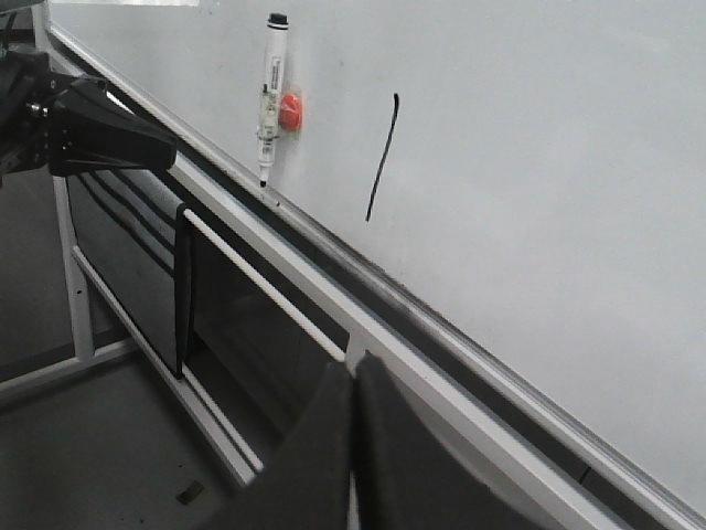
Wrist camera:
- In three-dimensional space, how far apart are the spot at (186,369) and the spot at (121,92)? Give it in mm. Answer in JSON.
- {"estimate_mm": 382}
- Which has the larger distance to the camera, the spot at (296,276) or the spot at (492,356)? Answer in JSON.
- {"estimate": "spot at (296,276)"}
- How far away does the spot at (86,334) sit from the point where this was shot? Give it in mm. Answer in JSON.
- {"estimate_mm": 1222}
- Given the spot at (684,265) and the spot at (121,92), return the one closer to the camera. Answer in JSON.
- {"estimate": "spot at (684,265)"}
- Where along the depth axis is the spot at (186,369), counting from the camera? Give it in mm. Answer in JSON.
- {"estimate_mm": 775}
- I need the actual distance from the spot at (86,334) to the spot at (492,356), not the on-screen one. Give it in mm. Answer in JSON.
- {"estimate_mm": 1124}
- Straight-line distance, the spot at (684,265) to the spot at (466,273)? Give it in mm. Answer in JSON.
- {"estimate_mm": 123}
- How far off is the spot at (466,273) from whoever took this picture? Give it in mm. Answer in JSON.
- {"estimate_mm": 341}
